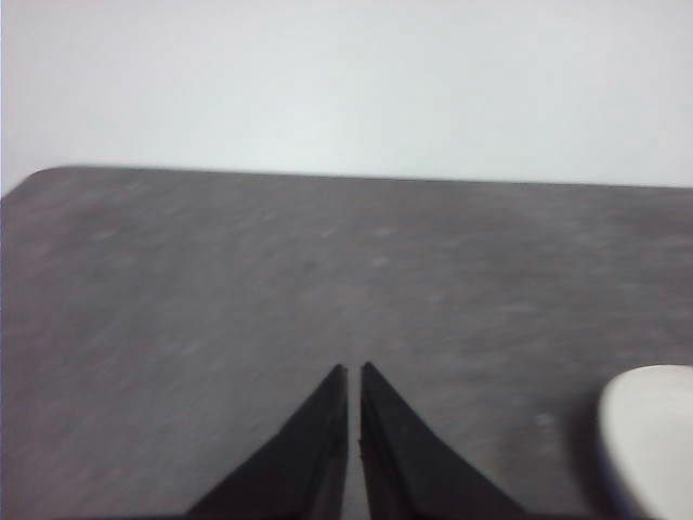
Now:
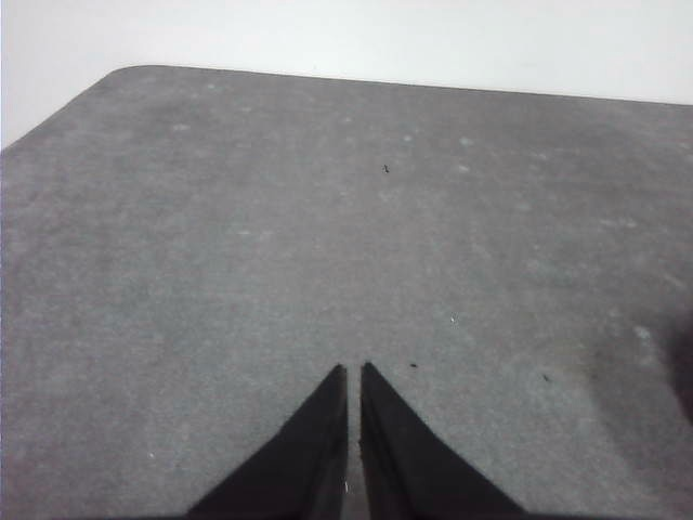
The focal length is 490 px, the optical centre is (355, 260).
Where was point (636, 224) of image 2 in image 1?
[533, 308]
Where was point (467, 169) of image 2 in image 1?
[383, 262]
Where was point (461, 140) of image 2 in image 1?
[377, 232]
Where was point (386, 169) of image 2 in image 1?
[309, 267]
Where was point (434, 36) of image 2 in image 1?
[348, 134]
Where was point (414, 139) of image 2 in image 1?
[334, 233]
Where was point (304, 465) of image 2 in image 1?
on the gripper
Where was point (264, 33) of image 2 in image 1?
[186, 134]
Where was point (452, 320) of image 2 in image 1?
hidden
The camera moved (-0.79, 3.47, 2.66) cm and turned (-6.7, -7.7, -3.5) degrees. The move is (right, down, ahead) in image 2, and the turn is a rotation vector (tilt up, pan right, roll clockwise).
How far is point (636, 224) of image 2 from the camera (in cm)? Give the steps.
In image 1: (533, 308)
Lens distortion: small
Corrected for the turn = (533, 308) rotated by (6.7, 7.7, 3.5) degrees = (609, 265)
Shift in y = 265 - 224 = 41 px
Pixels from centre = 265 - 260 = 5 px
Depth = (focal length × move down - pixels from centre × move ahead) / shift = (490 × 3.47 - 5 × 2.66) / 41 = (1700.3 - 13.3) / 41 = 1687 / 41 = 41.1 cm
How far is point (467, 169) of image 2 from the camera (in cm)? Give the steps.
In image 1: (383, 262)
Lens distortion: small
Corrected for the turn = (383, 262) rotated by (6.7, 7.7, 3.5) degrees = (452, 208)
Shift in y = 208 - 169 = 39 px
Pixels from centre = 208 - 260 = -52 px
Depth = (focal length × move down - pixels from centre × move ahead) / shift = (490 × 3.47 - (-52) × 2.66) / 39 = (1700.3 - (-138.32)) / 39 = 1838.62 / 39 = 47.1 cm
